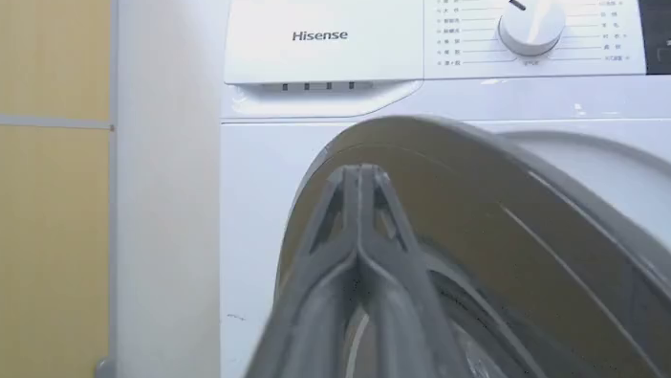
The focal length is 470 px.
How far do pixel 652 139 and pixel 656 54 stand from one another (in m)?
0.076

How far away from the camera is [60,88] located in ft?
3.067

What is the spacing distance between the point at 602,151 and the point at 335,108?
0.809 feet

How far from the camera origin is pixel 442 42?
1.388ft

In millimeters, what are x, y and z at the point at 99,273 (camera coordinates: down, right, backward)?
(184, -518, -1069)

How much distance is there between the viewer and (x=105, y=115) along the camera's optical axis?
1051 mm

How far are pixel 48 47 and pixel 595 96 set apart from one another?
951 mm

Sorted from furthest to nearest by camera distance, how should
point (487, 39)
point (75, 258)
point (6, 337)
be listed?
point (75, 258), point (6, 337), point (487, 39)

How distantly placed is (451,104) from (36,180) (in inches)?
32.82

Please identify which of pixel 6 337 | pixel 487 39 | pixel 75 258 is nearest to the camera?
pixel 487 39

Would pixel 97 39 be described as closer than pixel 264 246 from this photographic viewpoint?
No

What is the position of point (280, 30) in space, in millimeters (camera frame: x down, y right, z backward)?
(-158, -55, -457)

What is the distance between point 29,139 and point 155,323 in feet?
1.571

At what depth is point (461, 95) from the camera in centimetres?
42.1

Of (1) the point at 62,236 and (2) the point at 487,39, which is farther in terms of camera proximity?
(1) the point at 62,236

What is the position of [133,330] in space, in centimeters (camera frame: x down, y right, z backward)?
(32.2, -46.1, -111.4)

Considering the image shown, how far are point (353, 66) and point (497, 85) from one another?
137mm

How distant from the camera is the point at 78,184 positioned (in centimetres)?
100.4

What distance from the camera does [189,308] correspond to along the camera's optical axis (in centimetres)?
107.6

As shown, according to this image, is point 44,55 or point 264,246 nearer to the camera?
point 264,246

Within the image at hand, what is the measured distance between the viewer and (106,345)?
3.594 feet

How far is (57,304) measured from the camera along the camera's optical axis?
0.970m

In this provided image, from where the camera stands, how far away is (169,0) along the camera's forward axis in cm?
101.3
